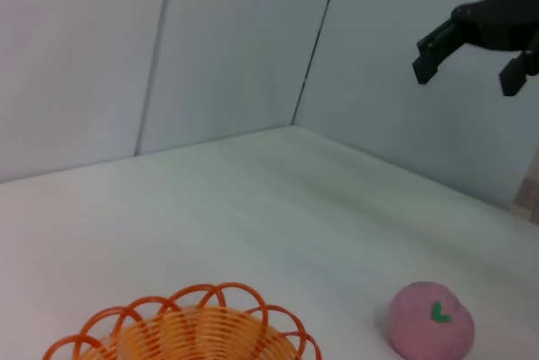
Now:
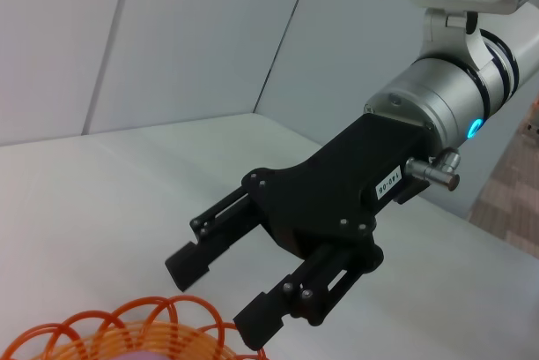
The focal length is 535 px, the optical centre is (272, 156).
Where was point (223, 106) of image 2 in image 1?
[262, 120]
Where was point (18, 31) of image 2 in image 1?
[74, 67]
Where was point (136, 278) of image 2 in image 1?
[191, 274]
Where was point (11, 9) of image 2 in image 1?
[67, 48]
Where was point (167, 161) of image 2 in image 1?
[213, 173]
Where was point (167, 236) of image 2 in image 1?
[216, 238]
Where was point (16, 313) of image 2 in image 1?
[89, 306]
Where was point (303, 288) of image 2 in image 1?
moved
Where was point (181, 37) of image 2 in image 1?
[218, 59]
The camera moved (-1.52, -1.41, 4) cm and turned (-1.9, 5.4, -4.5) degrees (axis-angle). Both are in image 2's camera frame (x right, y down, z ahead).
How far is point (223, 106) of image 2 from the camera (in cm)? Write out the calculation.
Match in image 1: (262, 120)
Lens distortion: small
Corrected for the turn = (262, 120) rotated by (1.9, -5.4, 4.5) degrees = (215, 99)
Disparity in x = 215 − 223 = -8 px, too small to triangulate
Depth by eye ≈ 80.3 cm
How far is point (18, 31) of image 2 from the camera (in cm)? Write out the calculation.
Match in image 1: (74, 67)
Lens distortion: small
Corrected for the turn = (74, 67) rotated by (1.9, -5.4, 4.5) degrees = (22, 27)
Disparity in x = 22 − 18 = 4 px, too small to triangulate
Depth by eye ≈ 45.4 cm
